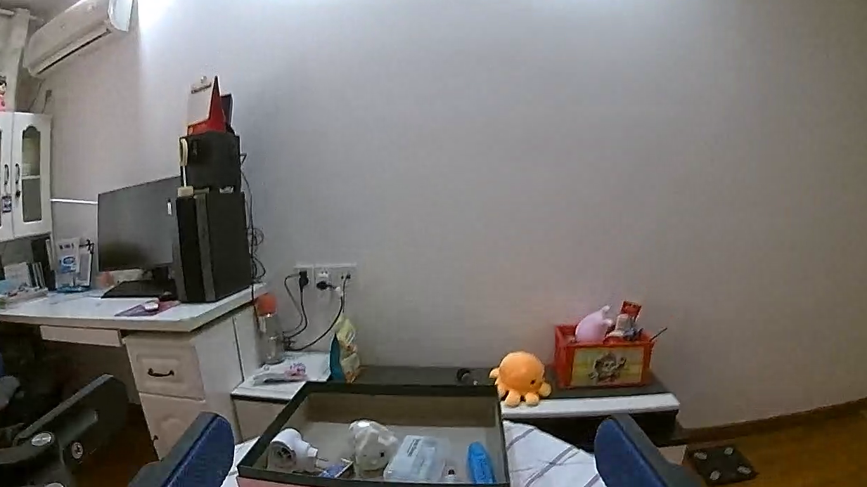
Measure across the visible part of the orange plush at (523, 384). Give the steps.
Physical size: about 17.7 cm
Edges: (508, 353), (533, 404)
Size in pixels = sqrt((533 - 508)^2 + (404 - 353)^2) = 57 px
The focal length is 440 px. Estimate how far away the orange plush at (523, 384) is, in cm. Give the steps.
Distance = focal length * physical size / size in pixels = 440 * 17.7 / 57 = 136.6 cm
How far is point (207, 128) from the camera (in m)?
1.287
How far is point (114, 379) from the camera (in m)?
0.124
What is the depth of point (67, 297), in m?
1.577
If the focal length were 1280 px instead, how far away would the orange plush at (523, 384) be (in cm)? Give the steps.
Distance = focal length * physical size / size in pixels = 1280 * 17.7 / 57 = 397.5 cm
